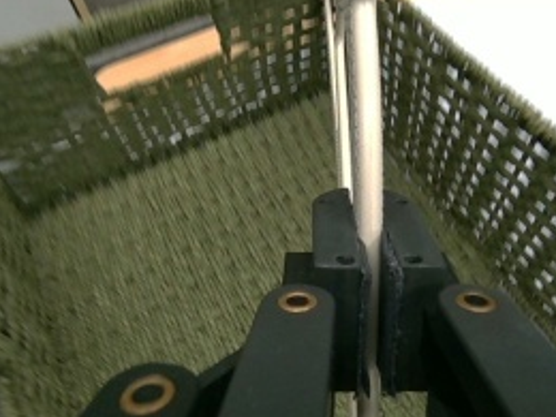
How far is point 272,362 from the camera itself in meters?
0.06

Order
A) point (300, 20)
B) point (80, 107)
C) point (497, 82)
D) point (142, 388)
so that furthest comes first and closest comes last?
point (300, 20) > point (80, 107) > point (497, 82) > point (142, 388)

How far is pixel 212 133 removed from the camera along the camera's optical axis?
356mm

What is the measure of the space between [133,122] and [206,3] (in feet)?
0.31

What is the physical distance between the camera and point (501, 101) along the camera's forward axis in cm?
21.0

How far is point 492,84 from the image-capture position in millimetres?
210

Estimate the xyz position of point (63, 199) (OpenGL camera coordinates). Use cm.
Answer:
(-14.9, 0.6, -33.4)

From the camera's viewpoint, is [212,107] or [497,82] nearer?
[497,82]

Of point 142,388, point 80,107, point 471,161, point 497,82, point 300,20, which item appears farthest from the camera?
point 300,20

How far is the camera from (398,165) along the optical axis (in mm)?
331

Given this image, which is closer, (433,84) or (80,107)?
(433,84)

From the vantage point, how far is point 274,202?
32.0cm

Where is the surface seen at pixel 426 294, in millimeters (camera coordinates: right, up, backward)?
(25, -14, -77)

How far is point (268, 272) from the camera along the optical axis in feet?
0.96

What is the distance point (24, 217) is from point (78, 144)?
2.43 inches

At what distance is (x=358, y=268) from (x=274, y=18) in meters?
0.27

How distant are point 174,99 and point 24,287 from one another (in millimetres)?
147

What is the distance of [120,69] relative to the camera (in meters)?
0.43

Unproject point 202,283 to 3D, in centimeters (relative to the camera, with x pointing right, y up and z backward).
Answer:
(-4.7, -4.6, -29.4)

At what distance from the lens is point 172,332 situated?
279mm

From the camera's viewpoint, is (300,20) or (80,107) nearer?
(80,107)

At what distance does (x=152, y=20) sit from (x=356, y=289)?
0.809 feet

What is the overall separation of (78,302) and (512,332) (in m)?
0.28
